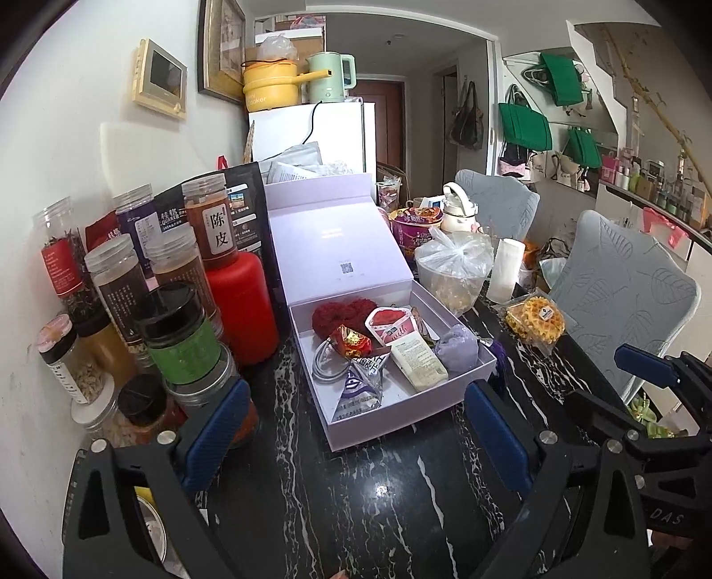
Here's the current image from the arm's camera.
Prompt: Tell me if pixel (x=288, y=143) is farther away than pixel (x=339, y=300).
[a] No
[b] Yes
Response: b

Prompt: I need to know which of pixel (x=264, y=311) and pixel (x=504, y=274) is farther from the camera.
[a] pixel (x=504, y=274)
[b] pixel (x=264, y=311)
Response: a

Prompt: what depth is pixel (x=363, y=395) at
[a] 0.290 meters
[b] 0.137 meters
Response: a

Prompt: Is pixel (x=344, y=468) nearer than 0.33 meters to the camera or not?
[a] No
[b] Yes
Response: b

Prompt: What's the as-the-crow-flies distance from pixel (x=288, y=143) to pixel (x=344, y=468)?
[a] 0.657 meters
[b] 1.075 meters
Response: b

Prompt: Estimate how far from the lens pixel (x=156, y=455) is.
[a] 0.022 meters
[b] 0.035 meters
[c] 0.058 meters
[d] 0.094 meters
Response: c

